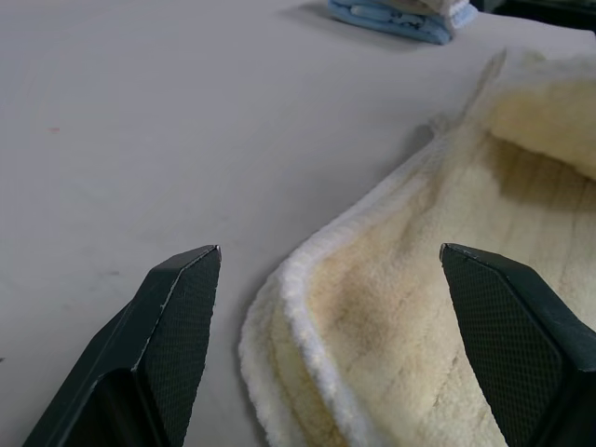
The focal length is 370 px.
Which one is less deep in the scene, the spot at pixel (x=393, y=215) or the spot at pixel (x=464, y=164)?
the spot at pixel (x=393, y=215)
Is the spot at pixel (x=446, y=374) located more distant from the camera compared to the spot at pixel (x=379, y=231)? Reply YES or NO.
NO
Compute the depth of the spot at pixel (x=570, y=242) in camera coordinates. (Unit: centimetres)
roughly 17.2 cm
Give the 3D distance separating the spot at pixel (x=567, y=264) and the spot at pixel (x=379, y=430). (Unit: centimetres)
roughly 12.4 cm
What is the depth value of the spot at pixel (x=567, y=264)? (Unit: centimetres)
roughly 16.2 cm
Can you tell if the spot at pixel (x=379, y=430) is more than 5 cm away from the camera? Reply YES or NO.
YES
